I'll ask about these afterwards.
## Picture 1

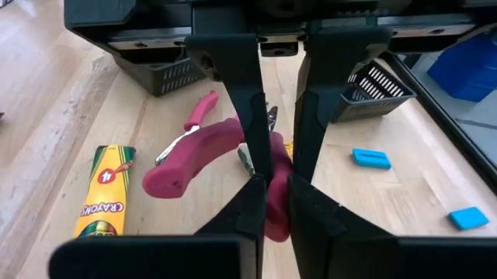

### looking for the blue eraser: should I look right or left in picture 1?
right

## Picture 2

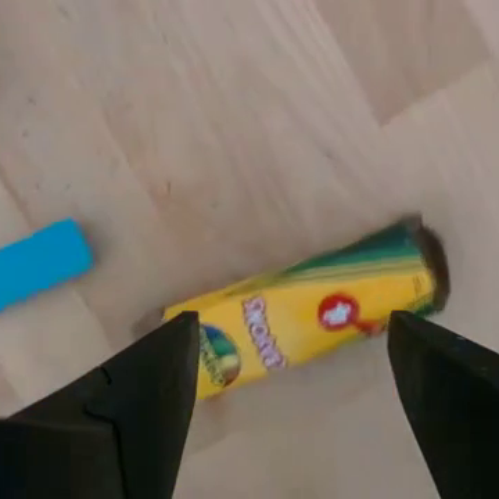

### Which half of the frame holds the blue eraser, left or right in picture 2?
left

